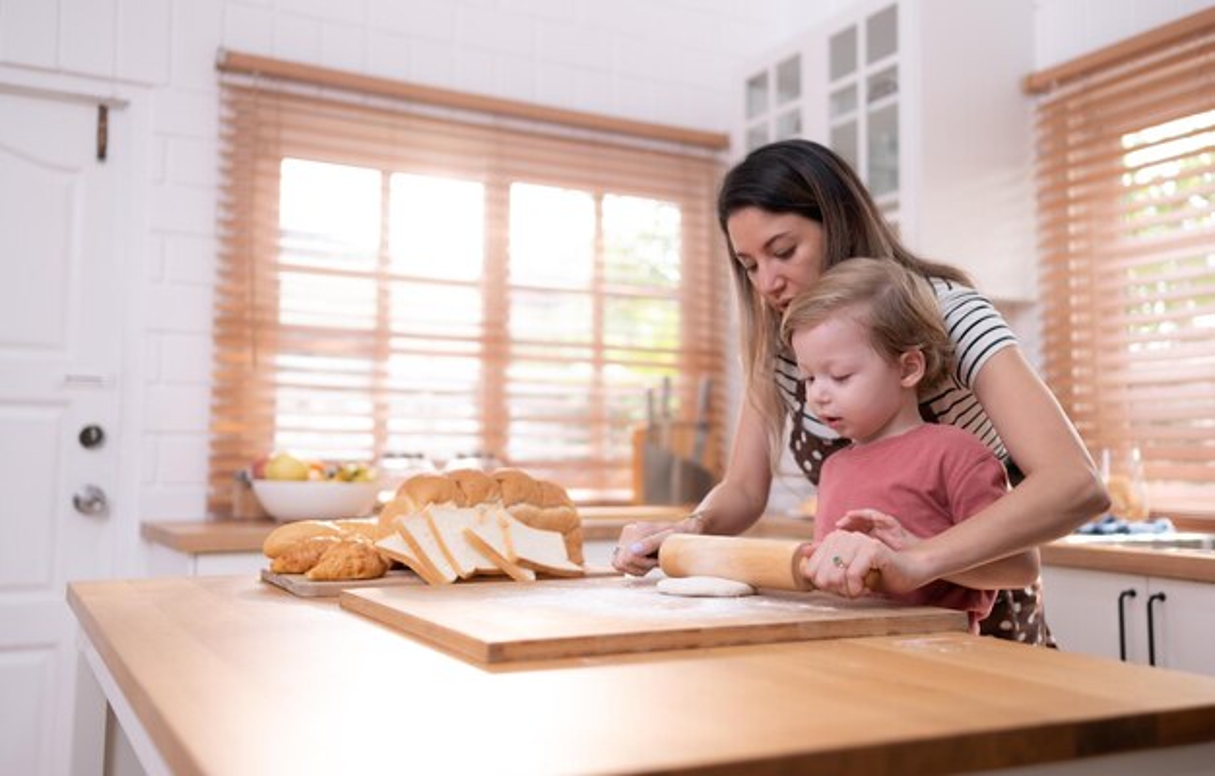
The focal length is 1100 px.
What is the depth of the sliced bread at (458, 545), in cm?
141.9
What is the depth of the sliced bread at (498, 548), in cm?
140.8
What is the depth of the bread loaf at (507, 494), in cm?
155.9
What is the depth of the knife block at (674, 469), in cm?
352.7
